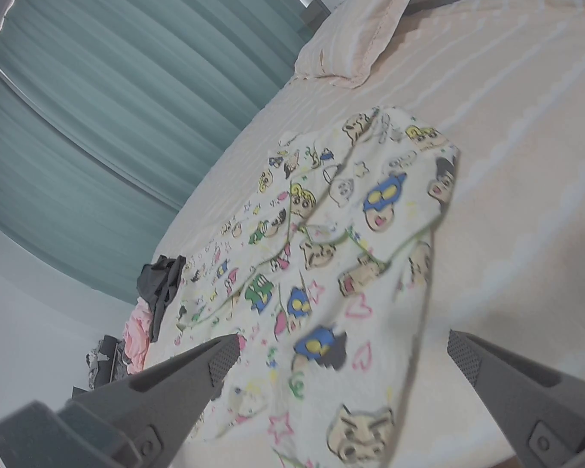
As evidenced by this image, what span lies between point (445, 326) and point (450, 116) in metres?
0.224

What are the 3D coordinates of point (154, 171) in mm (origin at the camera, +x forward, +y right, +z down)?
(1574, -1073, -462)

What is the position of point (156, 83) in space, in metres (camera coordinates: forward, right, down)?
(1.210, -0.944, -0.965)

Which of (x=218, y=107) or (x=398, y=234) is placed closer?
(x=398, y=234)

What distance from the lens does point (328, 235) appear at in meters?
0.235

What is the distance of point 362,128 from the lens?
0.266 metres

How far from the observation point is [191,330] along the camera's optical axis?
1.237 feet

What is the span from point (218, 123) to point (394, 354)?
5.578 feet

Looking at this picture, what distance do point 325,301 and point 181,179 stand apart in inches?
70.59

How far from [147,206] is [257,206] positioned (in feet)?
5.740

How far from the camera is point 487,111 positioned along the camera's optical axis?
0.510 feet

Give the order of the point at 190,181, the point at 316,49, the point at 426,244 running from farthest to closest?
the point at 190,181 → the point at 316,49 → the point at 426,244

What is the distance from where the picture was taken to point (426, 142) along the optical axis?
0.194m

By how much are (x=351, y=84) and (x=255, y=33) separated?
4.173 ft

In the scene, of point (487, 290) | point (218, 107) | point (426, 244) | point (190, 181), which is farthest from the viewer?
point (190, 181)

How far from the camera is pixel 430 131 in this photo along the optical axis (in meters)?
0.195

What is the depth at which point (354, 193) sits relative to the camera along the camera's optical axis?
247mm

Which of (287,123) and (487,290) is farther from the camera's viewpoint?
(287,123)

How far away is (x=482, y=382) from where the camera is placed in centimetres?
5.2

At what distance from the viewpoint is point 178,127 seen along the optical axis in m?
1.427

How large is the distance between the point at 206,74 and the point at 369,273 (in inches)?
65.11

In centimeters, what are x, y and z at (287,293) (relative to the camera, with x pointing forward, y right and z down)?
(25.0, -0.6, 6.7)

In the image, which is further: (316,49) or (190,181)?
(190,181)
